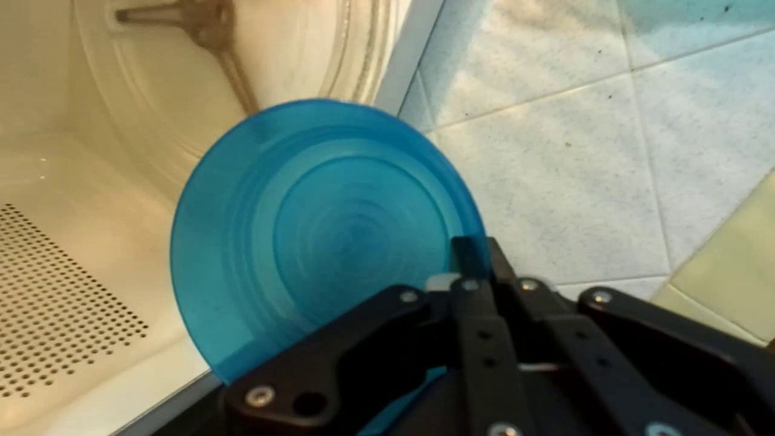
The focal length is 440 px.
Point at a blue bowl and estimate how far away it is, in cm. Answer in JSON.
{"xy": [339, 232], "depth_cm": 18.4}
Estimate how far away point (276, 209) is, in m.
0.178
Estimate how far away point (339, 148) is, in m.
0.168
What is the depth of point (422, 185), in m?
0.170
